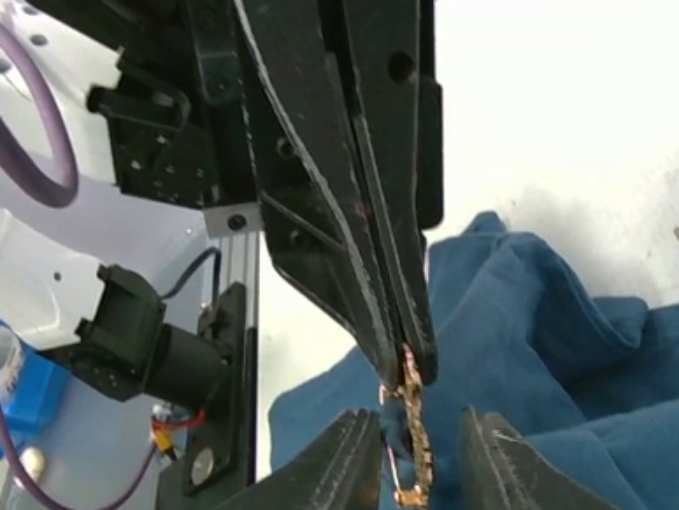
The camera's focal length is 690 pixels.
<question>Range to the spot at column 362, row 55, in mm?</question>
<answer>183 mm</answer>
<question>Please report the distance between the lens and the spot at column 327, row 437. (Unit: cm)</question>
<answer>12.0 cm</answer>
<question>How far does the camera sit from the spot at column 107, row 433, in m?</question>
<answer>0.774 m</answer>
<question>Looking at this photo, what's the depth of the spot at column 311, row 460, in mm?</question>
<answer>106 mm</answer>
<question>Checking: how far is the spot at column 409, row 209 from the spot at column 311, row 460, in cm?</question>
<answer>8.2 cm</answer>
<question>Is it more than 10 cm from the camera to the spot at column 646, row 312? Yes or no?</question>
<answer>yes</answer>
